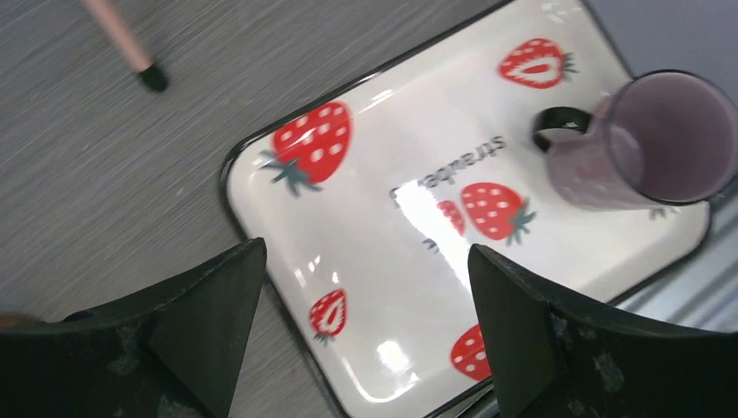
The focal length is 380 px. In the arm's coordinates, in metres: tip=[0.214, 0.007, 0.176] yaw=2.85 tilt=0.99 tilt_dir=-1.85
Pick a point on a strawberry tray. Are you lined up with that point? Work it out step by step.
Strawberry tray: at (392, 176)
Spot straight below the gripper: (370, 251)
Error right in the image ≈ 0.018 m
Error up in the image ≈ 0.064 m
Image right, in the arm's axes = (cos(yaw), sin(yaw)) = (cos(2.85), sin(2.85)) = (-0.958, 0.287)
Image up, in the arm's axes = (-sin(yaw), cos(yaw)) = (-0.287, -0.958)
Move = error right × image right + error up × image up = 0.018 × (-0.958, 0.287) + 0.064 × (-0.287, -0.958) = (-0.036, -0.056) m
New position = tip + move = (0.214, 0.007) + (-0.036, -0.056) = (0.178, -0.049) m
Length of the move = √((-0.036)² + (-0.056)²) = 0.067 m
Lined up (within 0.02 m)? 0.067 ≥ 0.02, so no
